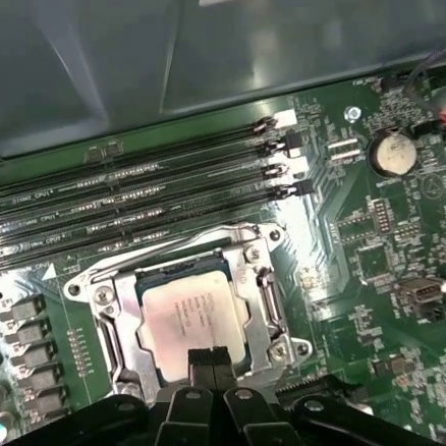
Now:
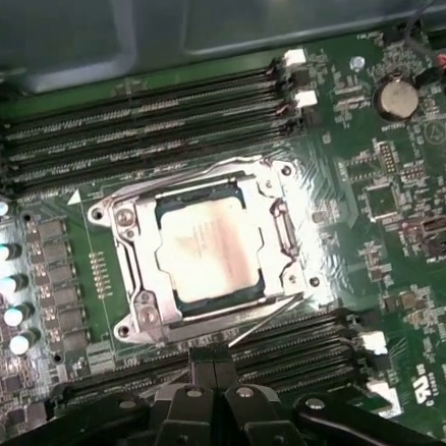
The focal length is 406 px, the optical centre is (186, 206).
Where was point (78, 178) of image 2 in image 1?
[53, 252]
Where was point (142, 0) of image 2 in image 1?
[111, 88]
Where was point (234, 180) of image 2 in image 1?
[220, 250]
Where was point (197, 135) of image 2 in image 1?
[179, 201]
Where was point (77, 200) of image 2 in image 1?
[53, 274]
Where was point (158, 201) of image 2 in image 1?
[138, 275]
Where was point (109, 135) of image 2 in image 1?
[84, 204]
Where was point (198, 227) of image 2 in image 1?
[181, 303]
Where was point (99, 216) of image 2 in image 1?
[76, 292]
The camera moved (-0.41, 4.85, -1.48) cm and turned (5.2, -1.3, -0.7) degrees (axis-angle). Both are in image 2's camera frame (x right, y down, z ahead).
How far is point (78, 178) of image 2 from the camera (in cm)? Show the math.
Match in image 1: (53, 252)
Lens distortion: small
With the camera's turn undone = (53, 252) rotated by (-5.2, 1.3, 0.7) degrees = (61, 288)
Disparity in y = 288 - 178 = 110 px
Pixels from centre = 288 - 206 = 82 px
Depth = (focal length * move down - pixels from centre * move ahead) / disparity = (406 * 4.85 - 82 * (-1.48)) / 110 = (1969.1 - (-121.36)) / 110 = 2090.46 / 110 = 19.0 cm
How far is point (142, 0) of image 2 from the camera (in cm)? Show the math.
Match in image 1: (111, 88)
Lens distortion: small
With the camera's turn undone = (111, 88) rotated by (-5.2, 1.3, 0.7) degrees = (123, 127)
Disparity in y = 127 - 0 = 127 px
Pixels from centre = 127 - 206 = -79 px
Depth = (focal length * move down - pixels from centre * move ahead) / disparity = (406 * 4.85 - (-79) * (-1.48)) / 127 = (1969.1 - 116.92) / 127 = 1852.18 / 127 = 14.6 cm
